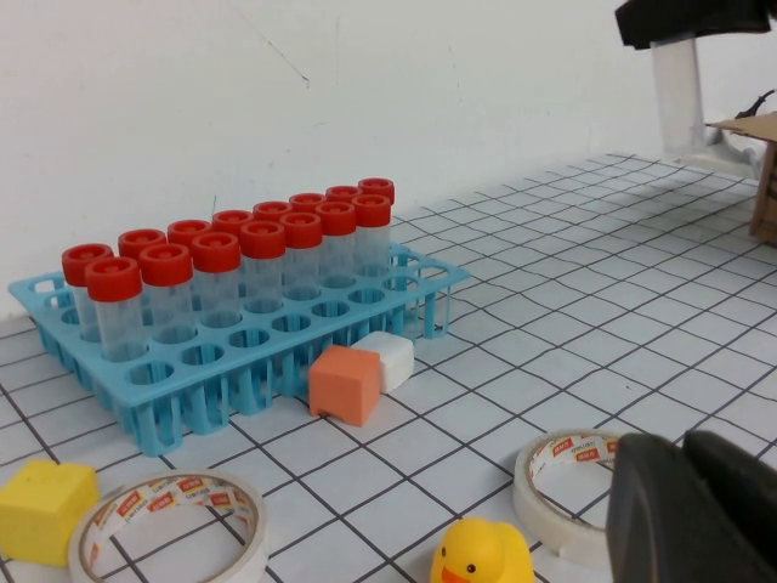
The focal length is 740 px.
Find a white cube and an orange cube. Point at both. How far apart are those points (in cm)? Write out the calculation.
White cube: pixel (395, 349), depth ≈ 51.1 cm
Orange cube: pixel (344, 379), depth ≈ 46.8 cm
Gap in the image plane ≈ 3.6 cm
Depth gap = 51.1 - 46.8 = 4.3 cm
Total distance = √(gap in the image plane² + depth gap²) = √(3.6² + 4.3²) = 5.6 cm
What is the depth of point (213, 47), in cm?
65.2
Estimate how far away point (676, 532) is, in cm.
8.2
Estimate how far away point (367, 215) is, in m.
0.524
